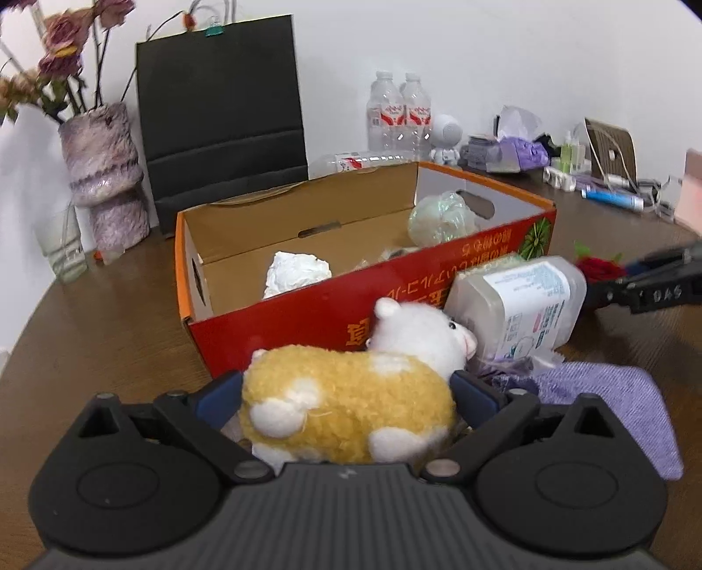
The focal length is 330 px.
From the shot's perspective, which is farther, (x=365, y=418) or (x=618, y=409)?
(x=618, y=409)

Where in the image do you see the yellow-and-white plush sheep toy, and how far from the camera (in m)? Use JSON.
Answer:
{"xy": [351, 394], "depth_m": 0.123}

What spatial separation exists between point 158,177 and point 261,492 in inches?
20.09

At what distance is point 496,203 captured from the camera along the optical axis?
34.4 centimetres

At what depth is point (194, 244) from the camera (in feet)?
1.151

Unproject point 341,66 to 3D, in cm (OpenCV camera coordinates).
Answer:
(-1.6, -46.3, 55.1)

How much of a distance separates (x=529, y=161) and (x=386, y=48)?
1.311 ft

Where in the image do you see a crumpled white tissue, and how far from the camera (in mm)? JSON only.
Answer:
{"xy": [298, 272], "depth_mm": 274}

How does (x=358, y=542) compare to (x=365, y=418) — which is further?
(x=365, y=418)

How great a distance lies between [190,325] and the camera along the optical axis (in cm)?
15.5

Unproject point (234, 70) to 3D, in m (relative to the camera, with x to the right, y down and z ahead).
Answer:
(-0.176, -0.344, 0.395)

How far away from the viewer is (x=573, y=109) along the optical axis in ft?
2.755

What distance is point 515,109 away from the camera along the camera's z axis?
0.594 m

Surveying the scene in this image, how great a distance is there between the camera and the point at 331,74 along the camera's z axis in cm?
55.3

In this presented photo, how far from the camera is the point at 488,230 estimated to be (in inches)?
8.97

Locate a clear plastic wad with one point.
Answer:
[438,219]

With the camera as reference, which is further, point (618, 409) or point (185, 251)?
point (185, 251)

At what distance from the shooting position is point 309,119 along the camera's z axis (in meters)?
0.587

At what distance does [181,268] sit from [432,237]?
9.41 inches

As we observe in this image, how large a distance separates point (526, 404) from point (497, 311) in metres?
0.094

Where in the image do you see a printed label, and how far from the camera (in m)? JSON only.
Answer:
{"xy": [521, 302], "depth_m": 0.170}
